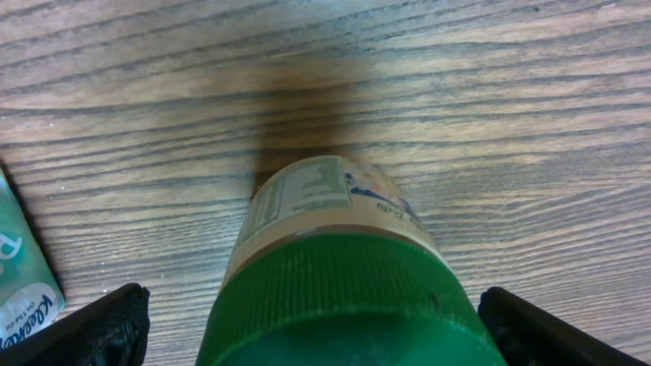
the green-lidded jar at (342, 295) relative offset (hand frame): 0.1 in right, then 1.2 in up, then 1.1 in back
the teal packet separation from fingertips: 4.6 in
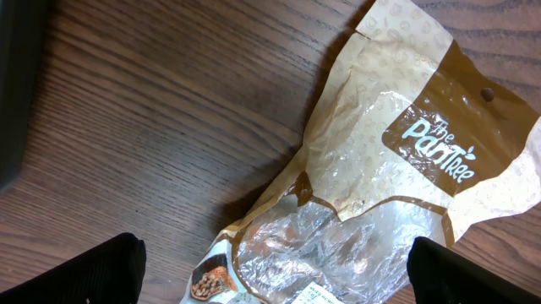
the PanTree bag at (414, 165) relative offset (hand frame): 3.1 in right, then 0.1 in up, then 2.3 in forward
